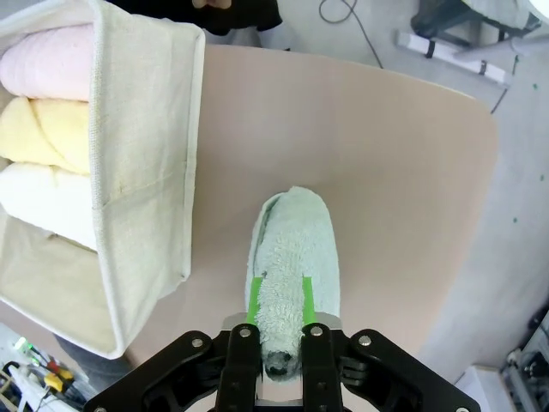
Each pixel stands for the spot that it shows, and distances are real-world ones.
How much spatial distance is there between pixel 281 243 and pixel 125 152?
115 mm

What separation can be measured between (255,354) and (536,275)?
1.785m

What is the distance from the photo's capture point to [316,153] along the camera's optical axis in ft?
0.924

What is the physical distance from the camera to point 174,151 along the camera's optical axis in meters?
0.249

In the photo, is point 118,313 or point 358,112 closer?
point 118,313

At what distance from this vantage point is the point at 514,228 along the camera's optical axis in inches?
45.02

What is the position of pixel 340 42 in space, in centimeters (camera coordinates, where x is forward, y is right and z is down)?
(100.2, 23.6, -62.0)

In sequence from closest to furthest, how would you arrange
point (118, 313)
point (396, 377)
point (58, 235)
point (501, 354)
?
point (396, 377)
point (118, 313)
point (58, 235)
point (501, 354)

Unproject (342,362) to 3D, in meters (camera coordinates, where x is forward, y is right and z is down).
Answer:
(0.097, 0.023, 0.051)

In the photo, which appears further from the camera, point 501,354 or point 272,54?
point 501,354

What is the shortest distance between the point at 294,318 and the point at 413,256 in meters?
0.232

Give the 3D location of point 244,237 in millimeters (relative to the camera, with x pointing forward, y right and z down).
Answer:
(323, -32, 25)

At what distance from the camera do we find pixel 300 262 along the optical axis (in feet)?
0.504

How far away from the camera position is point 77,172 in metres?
0.252

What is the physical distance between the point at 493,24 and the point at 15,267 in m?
1.115

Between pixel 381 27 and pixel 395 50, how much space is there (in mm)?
102

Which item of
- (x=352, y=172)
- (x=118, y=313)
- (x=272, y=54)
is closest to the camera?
(x=118, y=313)

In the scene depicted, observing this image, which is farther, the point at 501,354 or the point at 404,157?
the point at 501,354

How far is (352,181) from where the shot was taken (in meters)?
0.285

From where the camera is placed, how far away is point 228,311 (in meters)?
0.362

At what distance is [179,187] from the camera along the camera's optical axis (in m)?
0.273

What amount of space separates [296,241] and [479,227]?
4.422 ft

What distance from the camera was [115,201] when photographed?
0.181 meters
